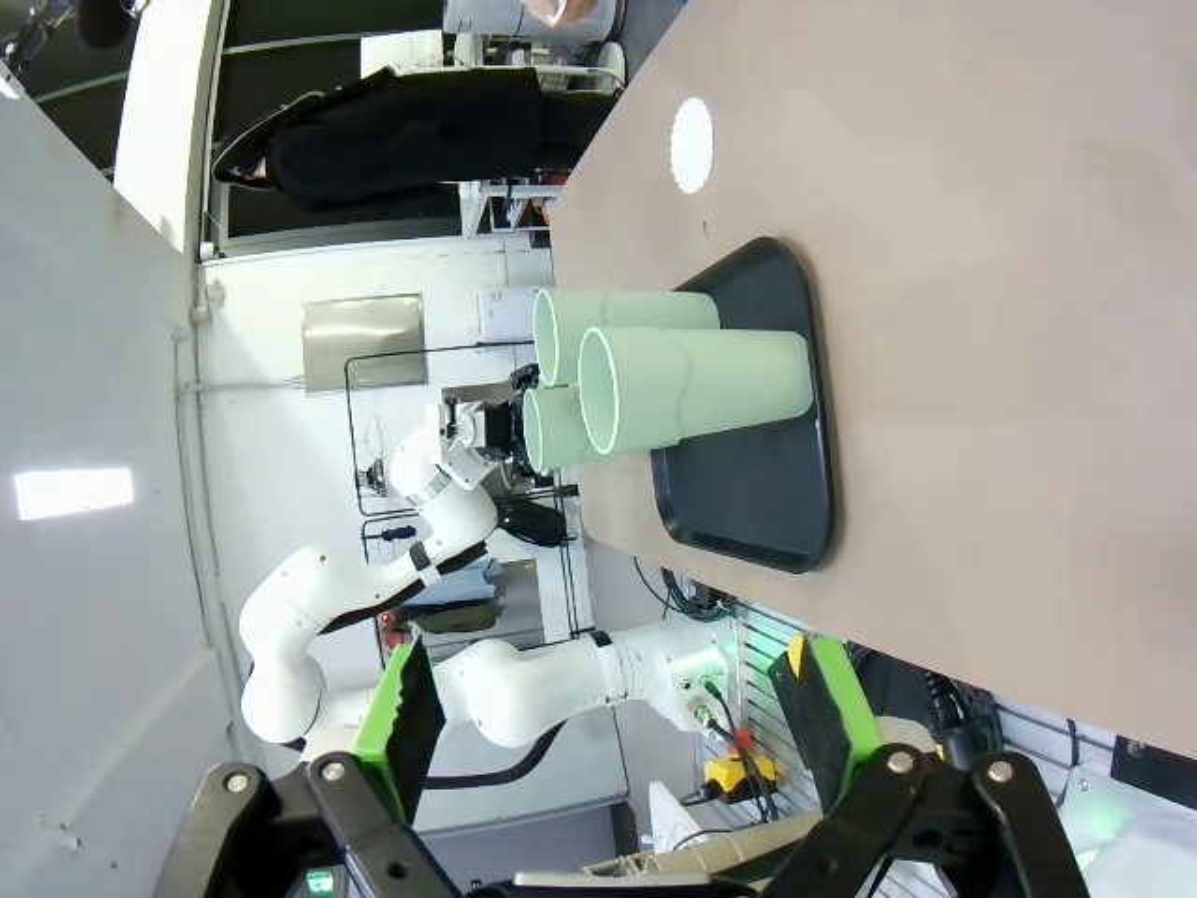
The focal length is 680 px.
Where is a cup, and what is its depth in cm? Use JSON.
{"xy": [659, 388], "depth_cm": 42.9}
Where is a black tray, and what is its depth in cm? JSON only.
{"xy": [741, 494], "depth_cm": 61.1}
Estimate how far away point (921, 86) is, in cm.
32.1
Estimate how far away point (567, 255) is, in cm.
107.3
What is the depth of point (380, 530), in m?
4.142
